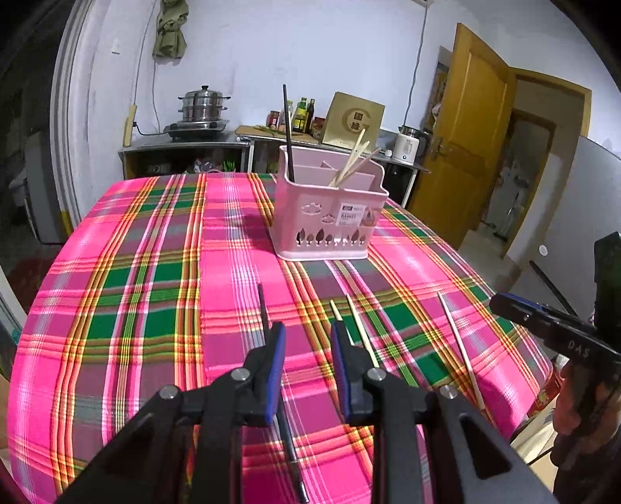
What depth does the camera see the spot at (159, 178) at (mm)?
512 millimeters.

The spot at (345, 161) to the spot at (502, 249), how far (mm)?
3711 millimeters.

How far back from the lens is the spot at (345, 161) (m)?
0.368 meters.

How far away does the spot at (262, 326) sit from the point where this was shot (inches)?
9.1 inches.

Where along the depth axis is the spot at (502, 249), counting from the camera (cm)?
275.9 centimeters.

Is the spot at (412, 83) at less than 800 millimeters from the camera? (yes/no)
No.

